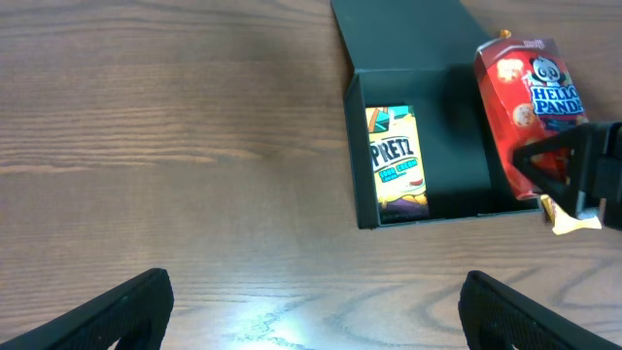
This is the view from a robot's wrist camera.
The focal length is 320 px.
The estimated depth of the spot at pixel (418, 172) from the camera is 40.1 centimeters.
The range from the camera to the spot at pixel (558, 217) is 42.1 centimeters.
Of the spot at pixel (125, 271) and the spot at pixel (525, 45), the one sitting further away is the spot at pixel (125, 271).
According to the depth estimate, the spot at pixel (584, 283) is 43.1 centimeters from the camera.
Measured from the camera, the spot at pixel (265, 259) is 39.9 centimeters away.
